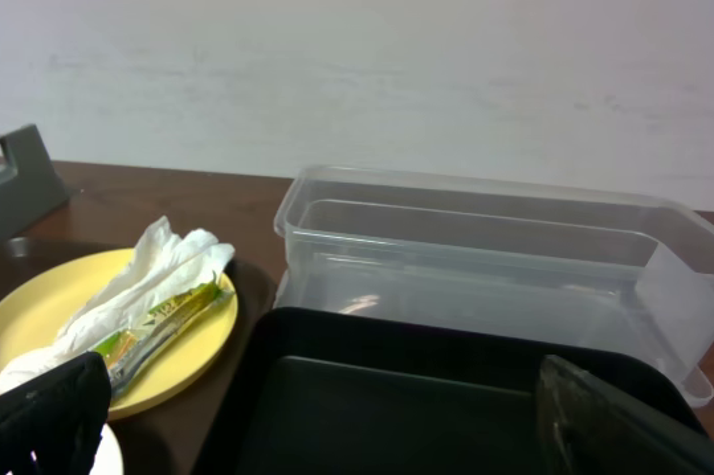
How big is the gap between the gripper tips and the plate near [29, 315]? I need it in cm. Number only. Answer: 33.9
